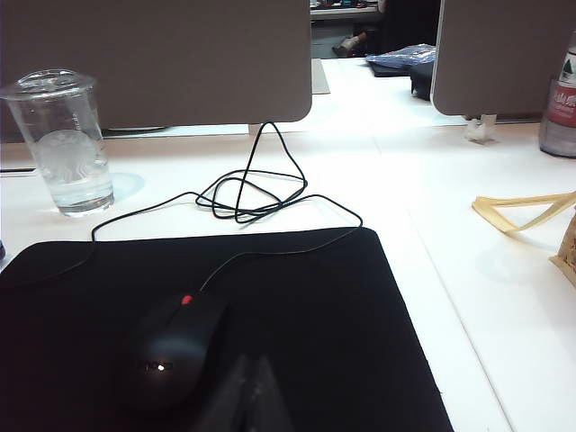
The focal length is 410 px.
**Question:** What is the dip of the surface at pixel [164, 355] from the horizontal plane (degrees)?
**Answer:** 14

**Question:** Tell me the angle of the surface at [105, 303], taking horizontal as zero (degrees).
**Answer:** 0

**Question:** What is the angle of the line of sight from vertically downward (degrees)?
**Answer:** 61

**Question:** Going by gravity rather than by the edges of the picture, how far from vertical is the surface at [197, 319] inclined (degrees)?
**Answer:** 76

